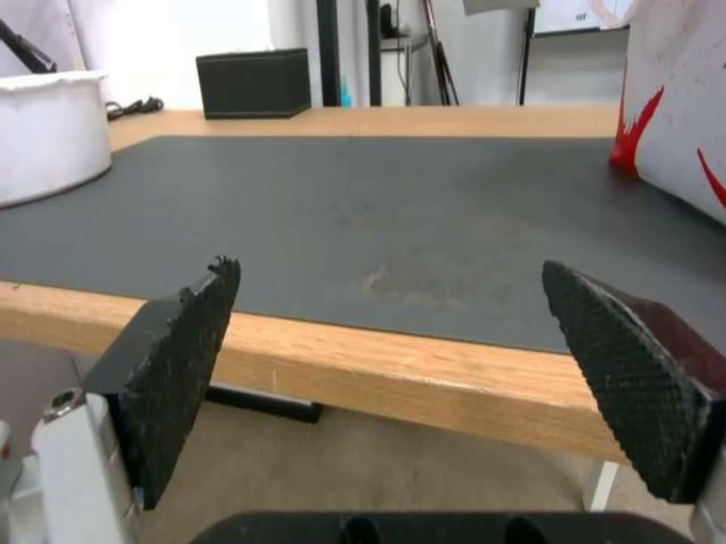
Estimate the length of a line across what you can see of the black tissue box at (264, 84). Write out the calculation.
True size: about 22.1 cm
Edge pixels: (201, 89), (308, 82)
Apparent size = sqrt((308 - 201)^2 + (89 - 82)^2) = 107 px
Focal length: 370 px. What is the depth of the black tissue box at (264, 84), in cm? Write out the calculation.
Depth = focal length * true size / apparent size = 370 * 22.1 / 107 = 76.4 cm
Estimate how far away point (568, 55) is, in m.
2.615
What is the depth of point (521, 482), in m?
1.051
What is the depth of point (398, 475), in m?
1.082
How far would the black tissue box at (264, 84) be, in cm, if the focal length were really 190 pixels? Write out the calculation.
Depth = focal length * true size / apparent size = 190 * 22.1 / 107 = 39.2 cm
